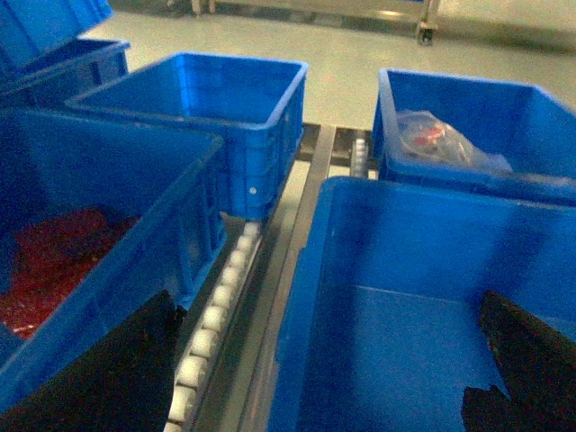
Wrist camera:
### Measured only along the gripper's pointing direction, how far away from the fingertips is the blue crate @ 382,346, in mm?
201 mm

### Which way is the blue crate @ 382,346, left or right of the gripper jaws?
right

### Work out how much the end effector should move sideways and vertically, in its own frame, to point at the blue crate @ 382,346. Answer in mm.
right by 86 mm and down by 250 mm

